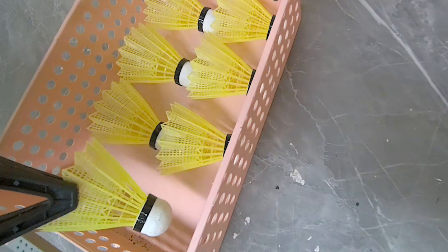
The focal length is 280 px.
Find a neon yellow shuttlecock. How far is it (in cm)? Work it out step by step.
Position in the image: (114, 204)
Endpoints: (78, 188), (169, 224)
Size in pixels = √((169 − 78)² + (224 − 188)²) = 98 px
True size ≈ 6.1 cm
Distance = focal length × true size / size in pixels = 280 × 6.1 / 98 = 17.4 cm
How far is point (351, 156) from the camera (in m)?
0.26
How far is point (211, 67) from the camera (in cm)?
27.1
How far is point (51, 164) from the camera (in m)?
0.29
